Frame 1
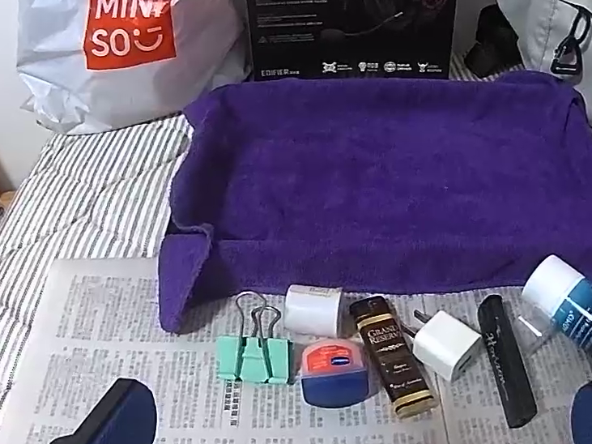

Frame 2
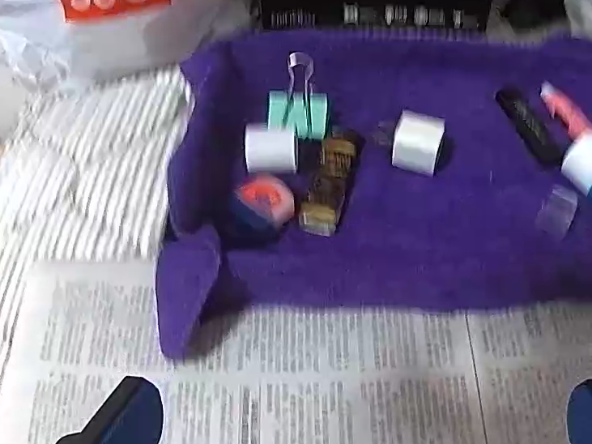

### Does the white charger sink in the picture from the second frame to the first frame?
Yes.

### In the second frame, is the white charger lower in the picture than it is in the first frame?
No.

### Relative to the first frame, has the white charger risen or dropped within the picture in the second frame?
Risen.

